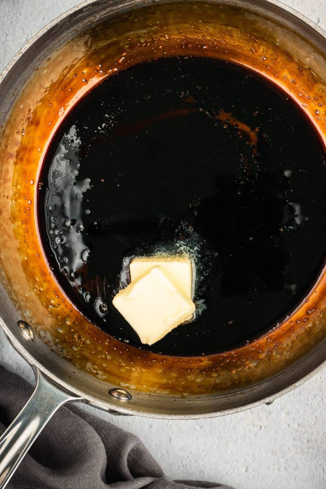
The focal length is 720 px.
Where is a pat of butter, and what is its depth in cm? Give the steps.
Location: (153, 305)
Endpoints: (117, 295), (191, 315)
Span in pixels = √((191 - 117)² + (315 - 295)²) = 77 px
Physical span ≈ 4.6 cm
Distance = focal length × physical span / span in pixels = 720 × 4.6 / 77 = 43.0 cm
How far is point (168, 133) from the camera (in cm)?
44.5
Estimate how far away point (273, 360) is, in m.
0.46
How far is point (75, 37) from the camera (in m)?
0.44
